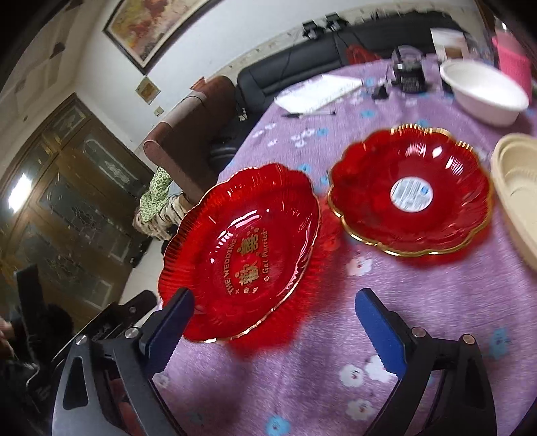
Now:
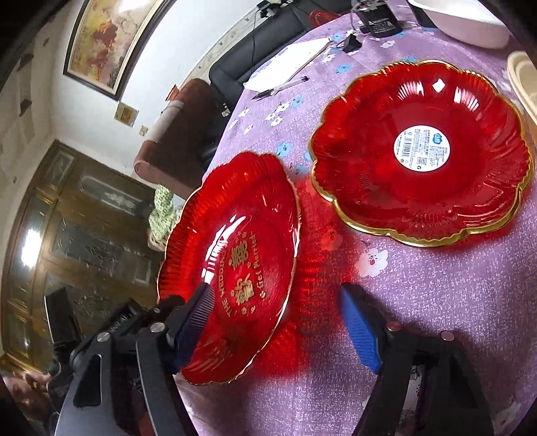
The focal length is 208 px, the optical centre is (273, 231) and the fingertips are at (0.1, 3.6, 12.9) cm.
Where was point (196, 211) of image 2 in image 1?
[214, 201]
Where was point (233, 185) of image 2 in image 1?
[257, 187]
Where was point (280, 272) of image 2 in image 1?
[285, 263]
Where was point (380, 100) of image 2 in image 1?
[391, 151]
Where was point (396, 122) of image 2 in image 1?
[398, 171]
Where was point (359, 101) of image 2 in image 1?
[374, 149]
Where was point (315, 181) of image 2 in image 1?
[330, 200]
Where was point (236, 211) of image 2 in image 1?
[253, 208]
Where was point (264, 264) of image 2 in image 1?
[272, 255]
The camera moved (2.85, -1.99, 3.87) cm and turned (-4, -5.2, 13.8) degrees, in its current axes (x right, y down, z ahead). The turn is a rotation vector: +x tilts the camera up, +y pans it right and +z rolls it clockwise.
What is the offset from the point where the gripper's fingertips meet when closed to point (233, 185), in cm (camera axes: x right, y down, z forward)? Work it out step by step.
Same point in image 1: (257, 187)
Lens distortion: small
Corrected for the turn = (257, 187) rotated by (4, 5.2, -13.8) degrees = (264, 175)
Shift in x = 264 − 233 = 31 px
Pixels from centre = 264 − 273 = -9 px
Depth = (focal length × move right − pixels from centre × move ahead) ÷ shift = (208 × 2.85 − (-9) × 3.87) ÷ 31 = (592.8 − (-34.83)) ÷ 31 = 627.63 ÷ 31 = 20.2 cm
Right of the camera ≈ -4.1 cm
Down from the camera ≈ -4.7 cm
Offset = (right, down, depth) − fingertips = (-4.1, -4.7, 20.2) − (0.1, 3.6, 12.9) = (-4.2, -8.3, 7.3) cm
Would the fingertips close on that exact spot? no
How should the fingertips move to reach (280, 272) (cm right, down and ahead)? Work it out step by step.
Same point in image 1: (285, 263)
Lens distortion: small
Corrected for the turn = (285, 263) rotated by (4, 5.2, -13.8) degrees = (309, 243)
Shift in x = 309 − 280 = 29 px
Pixels from centre = 309 − 273 = 36 px
Depth = (focal length × move right − pixels from centre × move ahead) ÷ shift = (208 × 2.85 − 36 × 3.87) ÷ 29 = (592.8 − 139.32) ÷ 29 = 453.48 ÷ 29 = 15.6 cm
Right of the camera = (x − centre x) × depth ÷ focal length = (280 − 273) × 15.6 ÷ 208 = 0.5 cm
Down from the camera = (y − centre y) × depth ÷ focal length = (272 − 231) × 15.6 ÷ 208 = 3.1 cm
Offset = (right, down, depth) − fingertips = (0.5, 3.1, 15.6) − (0.1, 3.6, 12.9) = (0.4, -0.5, 2.7) cm
Would the fingertips close on that exact spot? no
